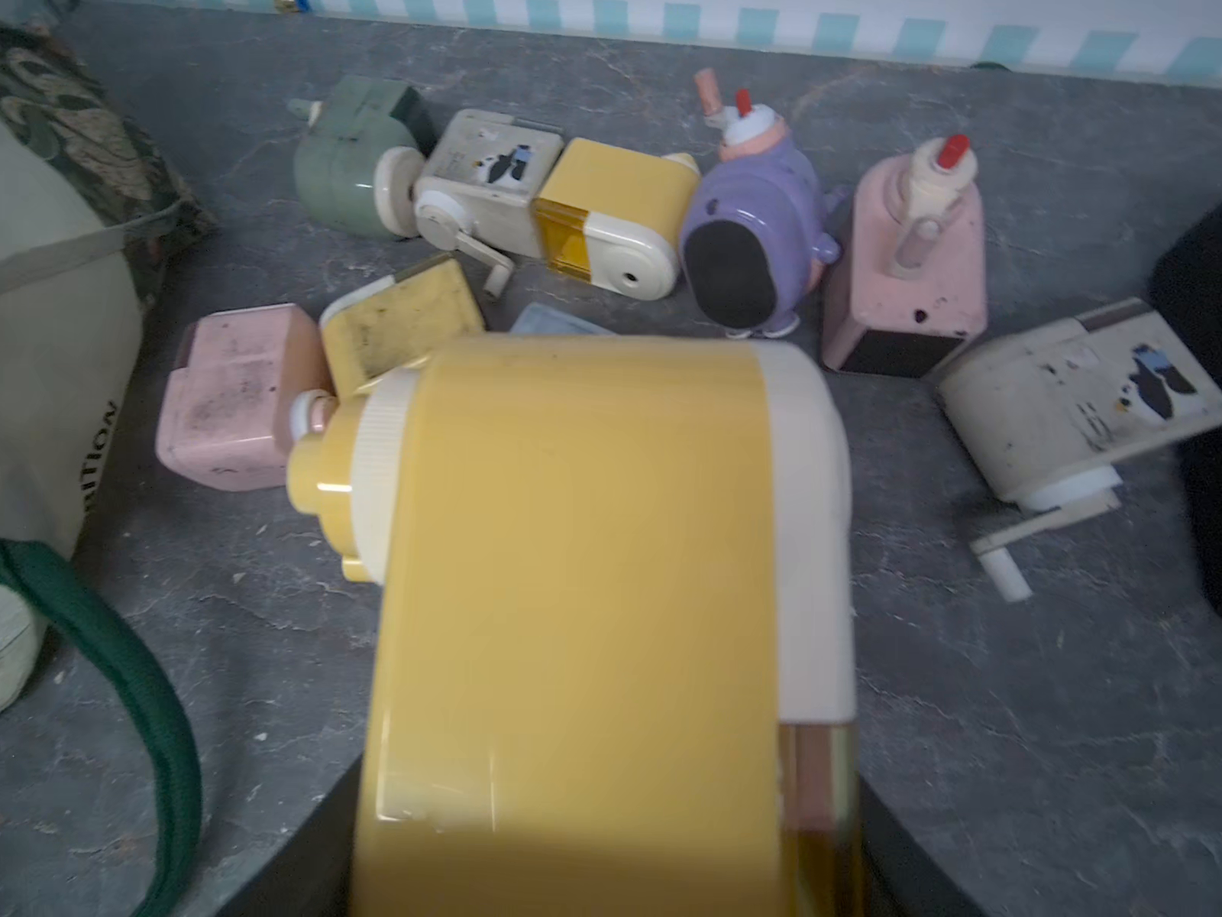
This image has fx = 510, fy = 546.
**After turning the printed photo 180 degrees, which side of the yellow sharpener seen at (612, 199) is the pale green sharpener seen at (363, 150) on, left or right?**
right

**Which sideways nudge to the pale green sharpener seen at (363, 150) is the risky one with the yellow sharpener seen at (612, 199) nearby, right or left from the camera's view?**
right

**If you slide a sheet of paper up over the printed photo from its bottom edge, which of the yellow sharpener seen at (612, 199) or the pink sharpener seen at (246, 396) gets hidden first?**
the pink sharpener

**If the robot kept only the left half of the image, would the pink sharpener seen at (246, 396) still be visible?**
yes

